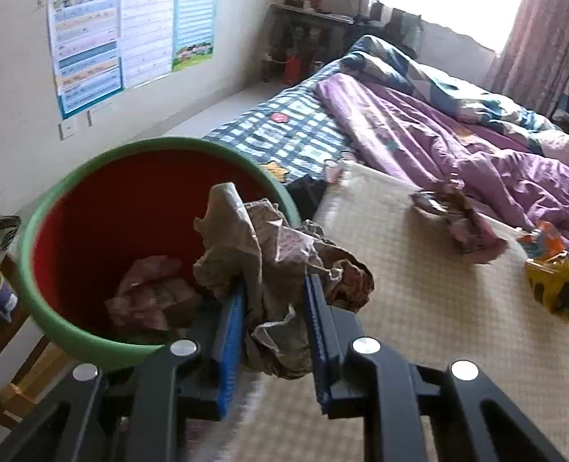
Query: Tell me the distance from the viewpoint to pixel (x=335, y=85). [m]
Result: 1.455 meters
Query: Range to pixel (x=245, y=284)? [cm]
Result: 11.1 centimeters
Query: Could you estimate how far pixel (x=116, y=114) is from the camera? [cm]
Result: 146.6 centimeters
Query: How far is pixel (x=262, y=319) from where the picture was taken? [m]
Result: 0.114 meters
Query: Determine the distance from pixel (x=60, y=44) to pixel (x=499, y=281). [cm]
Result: 157.6 centimeters
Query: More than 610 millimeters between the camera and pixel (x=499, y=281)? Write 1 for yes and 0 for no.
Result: 0
